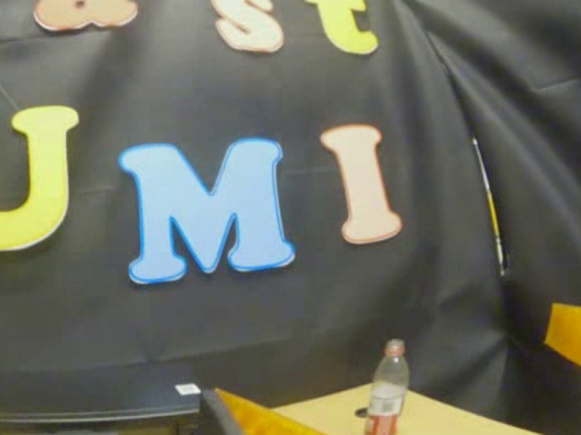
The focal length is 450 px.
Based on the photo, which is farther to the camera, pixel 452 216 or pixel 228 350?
pixel 452 216

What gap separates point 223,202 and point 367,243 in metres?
0.393

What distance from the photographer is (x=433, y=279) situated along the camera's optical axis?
1.160 m

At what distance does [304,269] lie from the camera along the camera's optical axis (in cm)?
103.1

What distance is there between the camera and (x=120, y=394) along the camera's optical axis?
555 millimetres

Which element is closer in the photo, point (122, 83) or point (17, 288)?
point (17, 288)

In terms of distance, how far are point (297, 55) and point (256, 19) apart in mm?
156

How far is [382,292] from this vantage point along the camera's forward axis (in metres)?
1.117

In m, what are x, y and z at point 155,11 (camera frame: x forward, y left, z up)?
(0.994, 0.298, 0.609)

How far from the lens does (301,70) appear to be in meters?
1.138

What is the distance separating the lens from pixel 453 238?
1.175 metres

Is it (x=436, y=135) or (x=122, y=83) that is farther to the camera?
(x=436, y=135)

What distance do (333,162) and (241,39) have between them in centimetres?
42.7

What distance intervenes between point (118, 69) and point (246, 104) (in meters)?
0.323

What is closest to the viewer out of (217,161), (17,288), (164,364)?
(17,288)

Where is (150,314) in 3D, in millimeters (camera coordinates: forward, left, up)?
(864, 281, -233)

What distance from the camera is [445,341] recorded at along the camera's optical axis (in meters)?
1.079

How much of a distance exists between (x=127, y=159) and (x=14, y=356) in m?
0.541

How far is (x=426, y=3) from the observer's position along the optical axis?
1253 mm

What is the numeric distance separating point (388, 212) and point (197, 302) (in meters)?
0.555

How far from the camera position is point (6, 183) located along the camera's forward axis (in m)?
0.764

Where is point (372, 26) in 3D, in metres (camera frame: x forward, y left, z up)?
(1.293, -0.326, 0.657)

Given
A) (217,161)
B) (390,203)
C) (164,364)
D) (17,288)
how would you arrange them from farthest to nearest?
(390,203) → (217,161) → (164,364) → (17,288)
